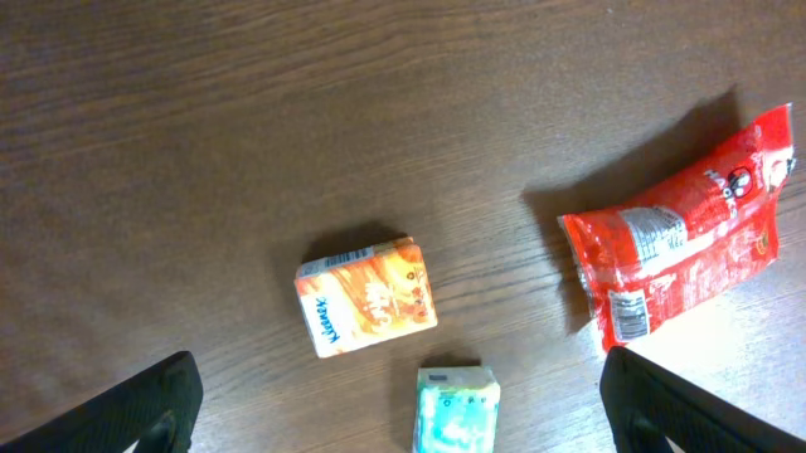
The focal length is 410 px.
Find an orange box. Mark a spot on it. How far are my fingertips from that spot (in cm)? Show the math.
Where the fingertips would meet: at (399, 371), depth ~ 9.5 cm
Orange box: at (367, 300), depth ~ 24.0 cm
Ahead = object depth - fingertip depth = 24.0 - 9.5 = 14.5 cm
Right of the fingertips ~ -2.0 cm
Down from the fingertips ~ 0.9 cm
Straight-line distance = sqrt(ahead**2 + right**2 + down**2) = sqrt(14.5**2 + (-2.0)**2 + 0.9**2) = 14.7 cm
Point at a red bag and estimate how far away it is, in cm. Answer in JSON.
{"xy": [686, 219], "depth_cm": 24.0}
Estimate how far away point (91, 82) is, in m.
0.214
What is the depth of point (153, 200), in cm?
23.2
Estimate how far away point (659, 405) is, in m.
0.075
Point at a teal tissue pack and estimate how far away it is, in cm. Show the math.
Pixel: (456, 409)
Edges: (417, 408), (498, 408)
Size in the image = 498 - 417 = 81 px
Actual size ~ 5.3 cm
Depth = focal length * actual size / size in the image = 410 * 5.3 / 81 = 26.8 cm
